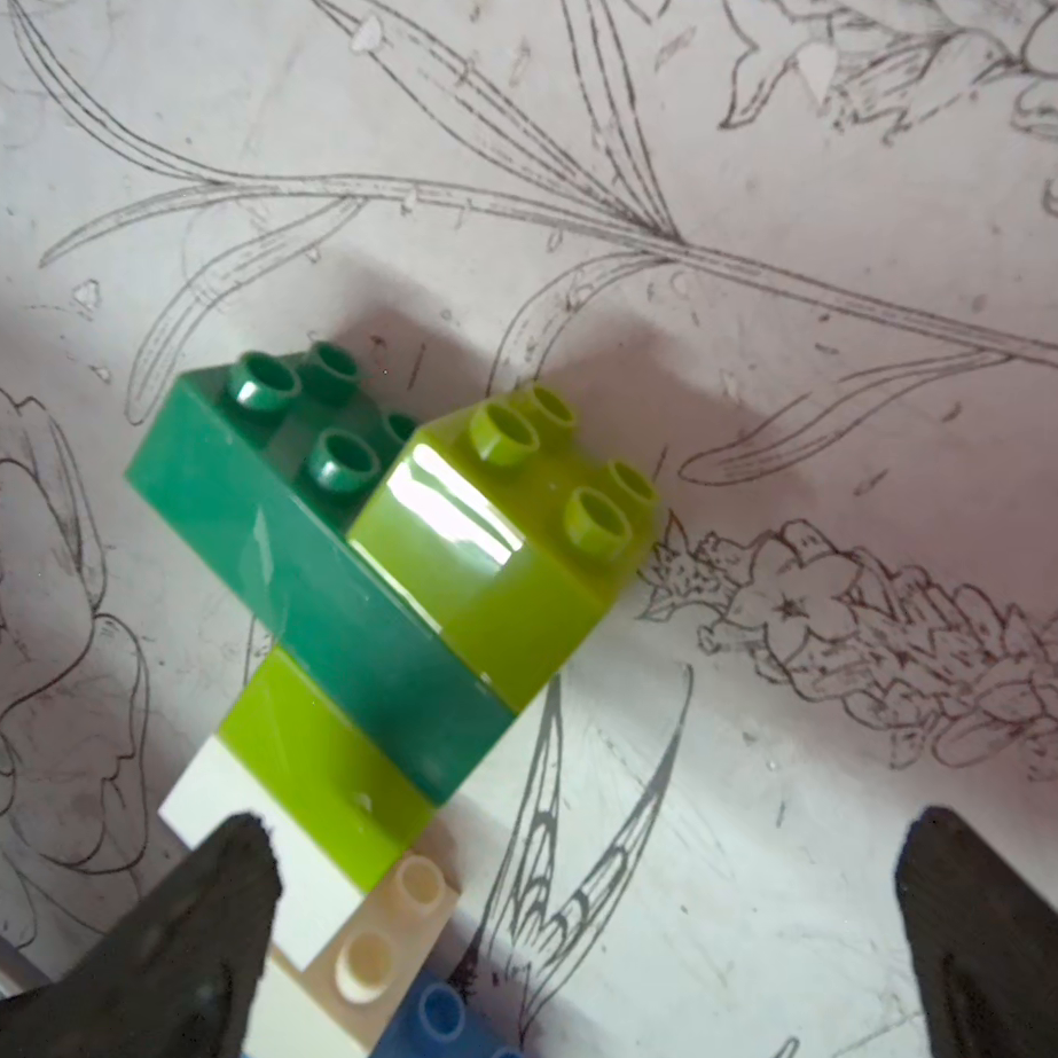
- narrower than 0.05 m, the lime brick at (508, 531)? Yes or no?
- yes
